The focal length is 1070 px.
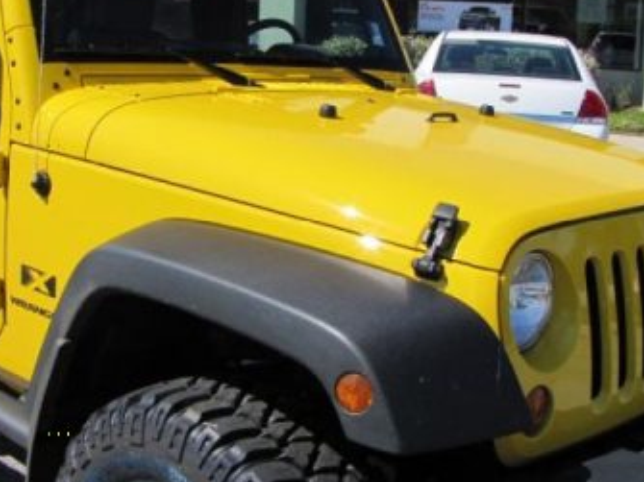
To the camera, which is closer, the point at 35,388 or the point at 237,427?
the point at 237,427

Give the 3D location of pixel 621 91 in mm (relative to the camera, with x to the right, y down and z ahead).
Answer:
(5214, -2614, 18822)

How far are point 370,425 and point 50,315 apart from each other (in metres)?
1.19

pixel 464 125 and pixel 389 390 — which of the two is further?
pixel 464 125

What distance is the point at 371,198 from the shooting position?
223cm

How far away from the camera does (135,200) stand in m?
2.55

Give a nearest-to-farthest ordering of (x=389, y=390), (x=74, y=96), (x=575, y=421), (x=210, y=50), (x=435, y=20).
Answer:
1. (x=389, y=390)
2. (x=575, y=421)
3. (x=74, y=96)
4. (x=210, y=50)
5. (x=435, y=20)

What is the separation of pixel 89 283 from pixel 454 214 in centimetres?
85

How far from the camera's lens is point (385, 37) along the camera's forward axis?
405 cm

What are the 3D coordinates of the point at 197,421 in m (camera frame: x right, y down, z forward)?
(-0.25, 0.37, 2.17)

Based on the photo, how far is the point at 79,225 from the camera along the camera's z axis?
268 centimetres

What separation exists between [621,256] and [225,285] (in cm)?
88

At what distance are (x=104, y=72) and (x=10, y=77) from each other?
27 centimetres

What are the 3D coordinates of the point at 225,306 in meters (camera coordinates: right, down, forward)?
(-0.19, 0.13, 2.09)

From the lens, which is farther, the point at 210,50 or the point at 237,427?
the point at 210,50

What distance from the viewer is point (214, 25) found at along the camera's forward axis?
3456 mm

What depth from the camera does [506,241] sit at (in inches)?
82.5

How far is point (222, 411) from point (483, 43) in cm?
958

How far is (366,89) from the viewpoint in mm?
3693

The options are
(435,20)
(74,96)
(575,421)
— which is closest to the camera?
(575,421)

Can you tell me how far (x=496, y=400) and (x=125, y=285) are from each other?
2.72 ft

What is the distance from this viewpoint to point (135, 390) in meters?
2.47

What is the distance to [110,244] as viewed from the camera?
241cm
